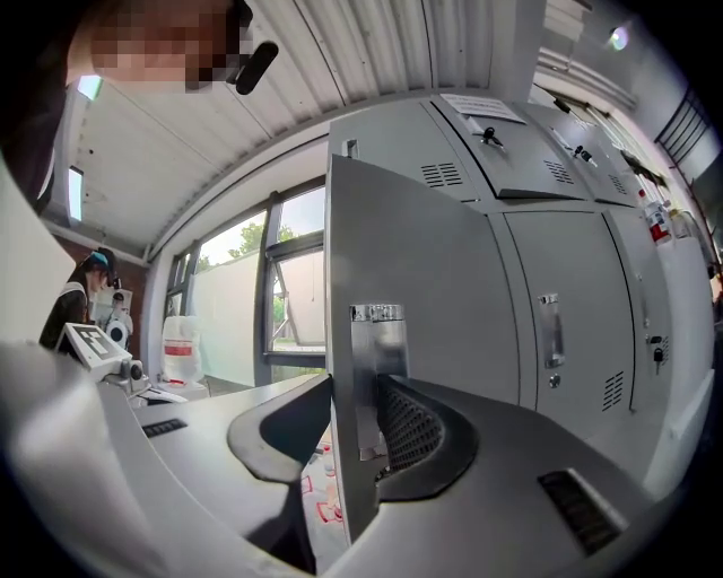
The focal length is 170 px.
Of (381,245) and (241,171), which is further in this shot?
(241,171)

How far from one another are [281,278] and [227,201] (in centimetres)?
114.7

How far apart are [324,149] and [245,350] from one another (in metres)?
1.843

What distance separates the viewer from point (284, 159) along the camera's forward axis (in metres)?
1.173

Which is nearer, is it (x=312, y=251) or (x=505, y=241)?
(x=505, y=241)

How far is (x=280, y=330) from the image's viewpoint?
52.23 inches

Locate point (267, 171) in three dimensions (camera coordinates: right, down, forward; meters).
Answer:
(-0.818, -1.074, 1.237)

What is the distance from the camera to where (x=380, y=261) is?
12.1cm

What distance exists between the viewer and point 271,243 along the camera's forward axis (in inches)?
54.12

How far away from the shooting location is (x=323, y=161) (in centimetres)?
124.6

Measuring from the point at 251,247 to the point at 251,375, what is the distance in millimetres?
1226

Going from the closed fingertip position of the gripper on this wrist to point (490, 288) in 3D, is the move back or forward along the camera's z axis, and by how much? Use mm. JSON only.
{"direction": "forward", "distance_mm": 47}

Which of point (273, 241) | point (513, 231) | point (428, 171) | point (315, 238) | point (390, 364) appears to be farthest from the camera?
point (273, 241)

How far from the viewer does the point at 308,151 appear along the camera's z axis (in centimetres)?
113.2

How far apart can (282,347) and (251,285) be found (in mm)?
653

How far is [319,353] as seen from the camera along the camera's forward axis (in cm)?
102.5

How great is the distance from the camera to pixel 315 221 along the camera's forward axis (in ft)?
4.521

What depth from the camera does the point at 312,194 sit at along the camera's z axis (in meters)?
1.466

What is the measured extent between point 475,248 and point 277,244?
1455mm

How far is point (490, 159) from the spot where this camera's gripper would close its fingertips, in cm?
41.5

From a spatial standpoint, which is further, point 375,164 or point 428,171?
point 375,164

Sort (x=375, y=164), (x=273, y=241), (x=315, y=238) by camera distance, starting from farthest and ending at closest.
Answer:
1. (x=273, y=241)
2. (x=315, y=238)
3. (x=375, y=164)

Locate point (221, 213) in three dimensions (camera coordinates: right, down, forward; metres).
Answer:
(-1.628, -0.917, 1.614)

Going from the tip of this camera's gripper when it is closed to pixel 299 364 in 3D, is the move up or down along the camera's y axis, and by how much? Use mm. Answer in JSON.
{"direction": "down", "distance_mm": 437}

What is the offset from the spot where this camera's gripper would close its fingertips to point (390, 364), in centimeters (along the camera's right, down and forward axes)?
(2.8, -0.3, 0.2)

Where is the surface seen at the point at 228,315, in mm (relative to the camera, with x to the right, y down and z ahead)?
(-1307, 251, 1470)

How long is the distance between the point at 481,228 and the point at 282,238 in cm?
158.0
